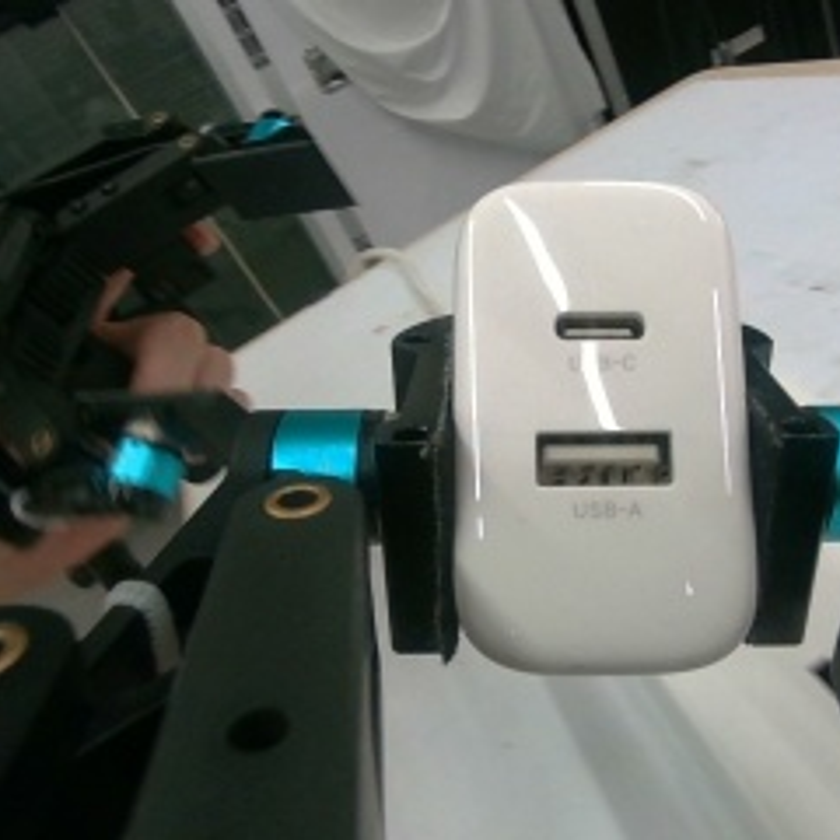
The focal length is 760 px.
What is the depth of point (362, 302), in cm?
56.7
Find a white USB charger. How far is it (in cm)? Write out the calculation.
Pixel: (596, 435)
Opposite edges: (605, 183), (605, 670)
Apparent size = 670 - 183 = 487 px
Physical size ~ 6.1 cm
Distance = focal length * physical size / apparent size = 760 * 6.1 / 487 = 9.5 cm
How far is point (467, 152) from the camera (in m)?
1.79
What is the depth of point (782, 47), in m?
1.85
